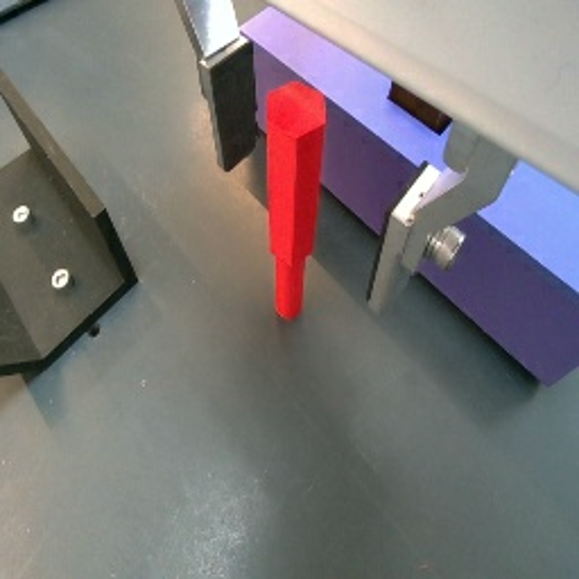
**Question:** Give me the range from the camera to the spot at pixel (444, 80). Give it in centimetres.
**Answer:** Approx. 6.7 centimetres

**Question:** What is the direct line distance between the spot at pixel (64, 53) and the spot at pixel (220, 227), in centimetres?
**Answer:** Approx. 20.5 centimetres

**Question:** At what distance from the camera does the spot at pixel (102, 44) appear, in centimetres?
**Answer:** Approx. 30.4 centimetres

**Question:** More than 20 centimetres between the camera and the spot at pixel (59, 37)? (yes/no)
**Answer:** Yes

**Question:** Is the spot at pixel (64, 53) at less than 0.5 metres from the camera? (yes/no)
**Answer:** Yes

